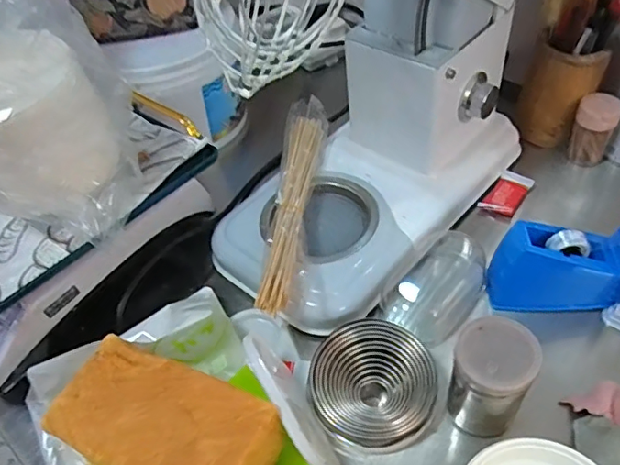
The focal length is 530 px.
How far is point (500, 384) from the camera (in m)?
0.445
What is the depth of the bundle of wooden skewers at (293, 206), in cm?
62.5
